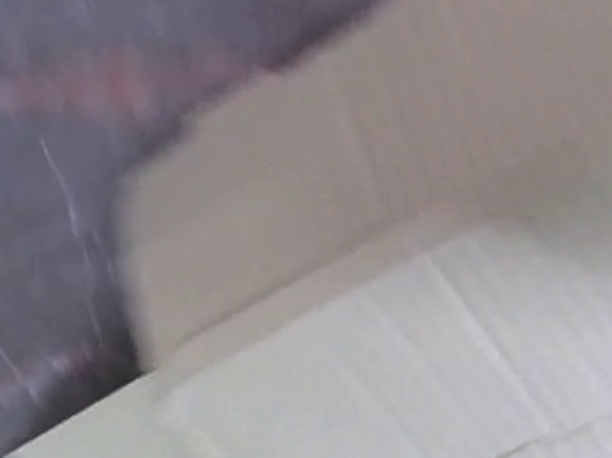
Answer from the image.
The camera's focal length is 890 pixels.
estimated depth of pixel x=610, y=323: 0.126 meters
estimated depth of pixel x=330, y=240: 0.133 meters
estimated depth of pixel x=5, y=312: 0.168 meters
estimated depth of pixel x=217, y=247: 0.148 meters
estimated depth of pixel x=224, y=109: 0.172 meters
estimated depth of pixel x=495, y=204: 0.120 meters
